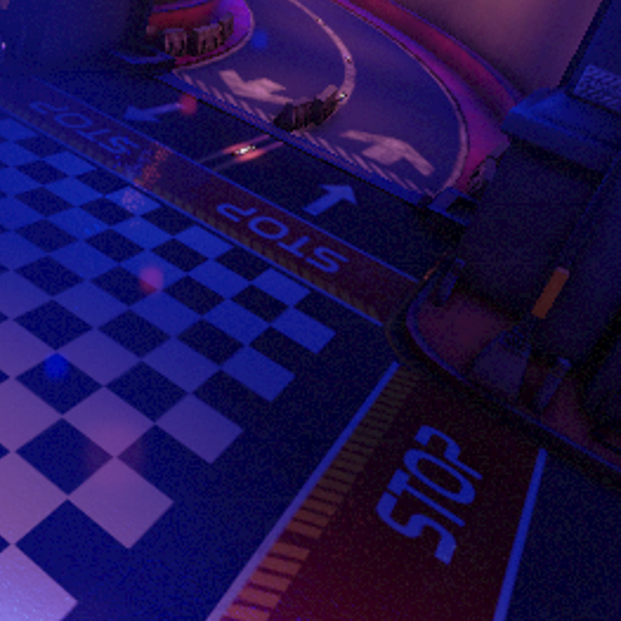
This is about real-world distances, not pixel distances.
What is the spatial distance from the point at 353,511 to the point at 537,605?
7.85 feet

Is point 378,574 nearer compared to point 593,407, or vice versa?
point 378,574

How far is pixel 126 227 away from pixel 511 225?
7944 millimetres

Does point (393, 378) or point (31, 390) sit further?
point (393, 378)

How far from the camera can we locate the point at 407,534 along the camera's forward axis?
35.4 ft

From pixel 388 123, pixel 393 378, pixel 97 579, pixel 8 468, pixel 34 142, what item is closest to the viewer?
pixel 97 579

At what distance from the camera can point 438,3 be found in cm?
4437

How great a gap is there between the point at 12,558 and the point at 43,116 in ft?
40.4

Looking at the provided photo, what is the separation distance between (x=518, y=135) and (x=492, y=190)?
1.33 m

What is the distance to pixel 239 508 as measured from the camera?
9.89 meters

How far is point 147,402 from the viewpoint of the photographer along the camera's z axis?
10713 millimetres

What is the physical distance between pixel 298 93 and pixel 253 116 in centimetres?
495

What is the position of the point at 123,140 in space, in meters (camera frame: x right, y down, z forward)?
(-4.65, -4.23, 17.88)

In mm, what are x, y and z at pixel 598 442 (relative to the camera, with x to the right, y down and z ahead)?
(4563, 1998, 14156)

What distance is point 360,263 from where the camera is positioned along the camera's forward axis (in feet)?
55.8

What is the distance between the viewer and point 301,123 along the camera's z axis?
77.0 feet

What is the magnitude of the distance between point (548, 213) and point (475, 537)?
7.44 m

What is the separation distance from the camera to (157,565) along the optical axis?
873cm

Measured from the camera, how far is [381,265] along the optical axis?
56.7 feet

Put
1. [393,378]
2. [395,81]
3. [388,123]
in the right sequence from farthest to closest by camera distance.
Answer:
[395,81] → [388,123] → [393,378]

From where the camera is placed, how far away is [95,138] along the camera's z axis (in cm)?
1738

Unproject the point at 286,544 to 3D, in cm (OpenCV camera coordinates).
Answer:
(-39, 270, 977)

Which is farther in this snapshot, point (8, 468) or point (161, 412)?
point (161, 412)
